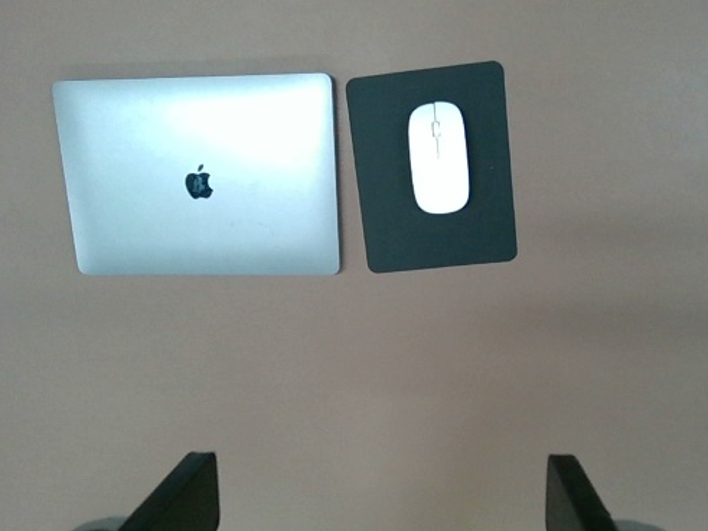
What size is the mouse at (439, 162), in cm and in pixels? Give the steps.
True span: about 11.5 cm
Edge pixels: (435, 101), (443, 213)
Span in the image = sqrt((443 - 435)^2 + (213 - 101)^2) = 112 px
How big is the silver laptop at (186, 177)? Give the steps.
True span: about 30.3 cm
Edge pixels: (66, 182), (334, 173)
Span in the image = sqrt((334 - 66)^2 + (182 - 173)^2) = 268 px
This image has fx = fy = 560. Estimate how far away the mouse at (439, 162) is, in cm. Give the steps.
Depth = focal length * true span / span in the image = 560 * 11.5 / 112 = 57.5 cm
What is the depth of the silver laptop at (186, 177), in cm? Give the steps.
Depth = focal length * true span / span in the image = 560 * 30.3 / 268 = 63.3 cm
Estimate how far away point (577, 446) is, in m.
0.650
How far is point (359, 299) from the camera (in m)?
0.629
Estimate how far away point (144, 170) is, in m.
0.606
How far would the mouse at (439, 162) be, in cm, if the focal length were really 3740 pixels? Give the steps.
Depth = focal length * true span / span in the image = 3740 * 11.5 / 112 = 384.0 cm
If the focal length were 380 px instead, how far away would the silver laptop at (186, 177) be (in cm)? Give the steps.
Depth = focal length * true span / span in the image = 380 * 30.3 / 268 = 43.0 cm
